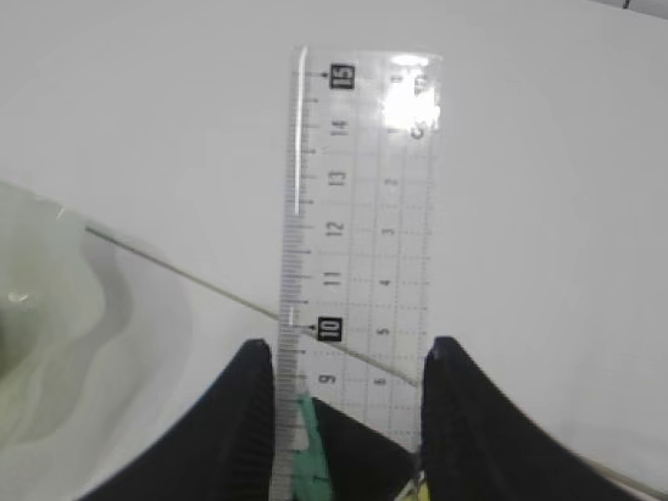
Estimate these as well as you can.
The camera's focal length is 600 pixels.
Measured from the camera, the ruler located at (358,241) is 12 centimetres away.
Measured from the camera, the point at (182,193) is 48 centimetres away.
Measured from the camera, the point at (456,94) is 58 centimetres away.
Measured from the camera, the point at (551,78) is 60 centimetres away.
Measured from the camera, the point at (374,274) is 12 centimetres away.
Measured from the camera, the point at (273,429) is 11 centimetres away.
